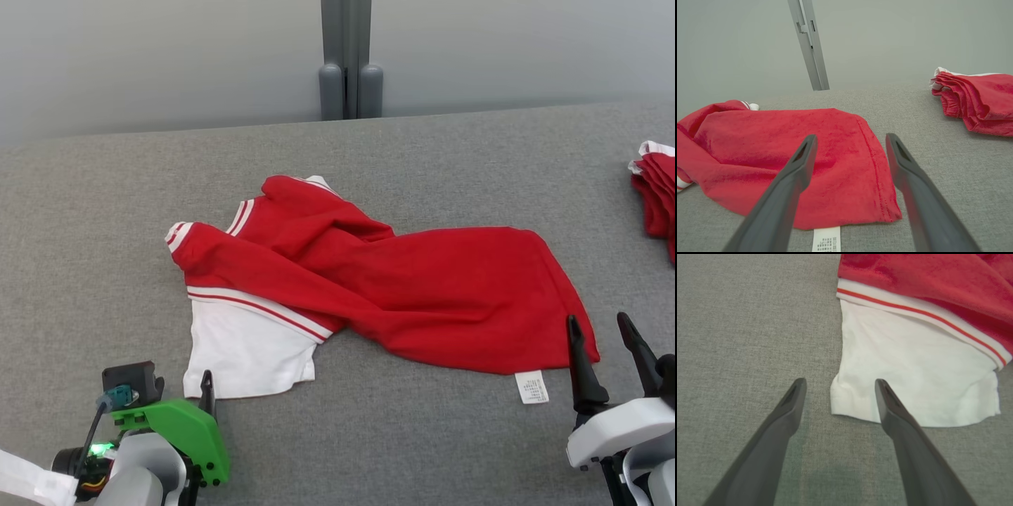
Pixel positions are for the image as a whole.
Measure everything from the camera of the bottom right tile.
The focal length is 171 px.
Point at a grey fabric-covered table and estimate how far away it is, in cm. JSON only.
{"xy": [699, 359], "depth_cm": 12.2}
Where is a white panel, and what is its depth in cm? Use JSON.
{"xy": [912, 369], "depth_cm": 12.7}
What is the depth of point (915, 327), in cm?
14.4
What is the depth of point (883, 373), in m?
0.125
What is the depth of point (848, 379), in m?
0.122
